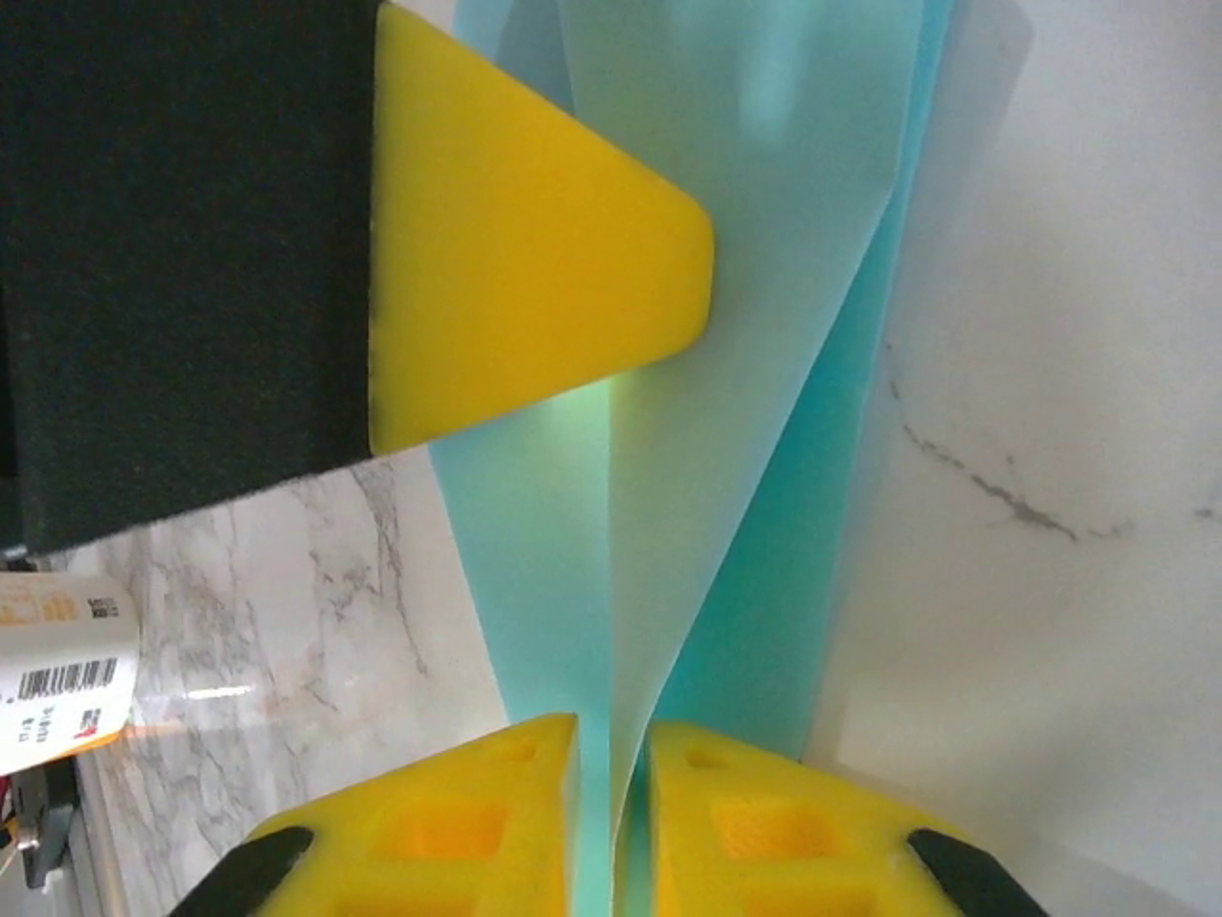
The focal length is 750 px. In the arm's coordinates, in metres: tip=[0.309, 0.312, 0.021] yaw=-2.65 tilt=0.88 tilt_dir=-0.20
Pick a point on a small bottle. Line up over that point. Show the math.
Small bottle: at (69, 629)
Where the gripper would land: (616, 754)
Gap right in the picture ≈ -0.239 m
Gap up in the picture ≈ -0.005 m (measured in the arm's xy plane; from this camera angle, the point appears above the landing spot)
Picture right, in the arm's axes = (cos(yaw), sin(yaw)) = (cos(-2.65), sin(-2.65)) = (-0.882, -0.472)
Picture up, in the arm's axes = (-sin(yaw), cos(yaw)) = (0.472, -0.882)
Move = gap right · picture right + gap up · picture up = -0.239 · (-0.882, -0.472) + (-0.005) · (0.472, -0.882) = (0.208, 0.117) m
Target = tip + move = (0.309, 0.312) + (0.208, 0.117) = (0.517, 0.429) m
Length of the move = √(0.208² + 0.117²) = 0.239 m
Lined up already (within 0.02 m)? 0.239 ≥ 0.02, so no
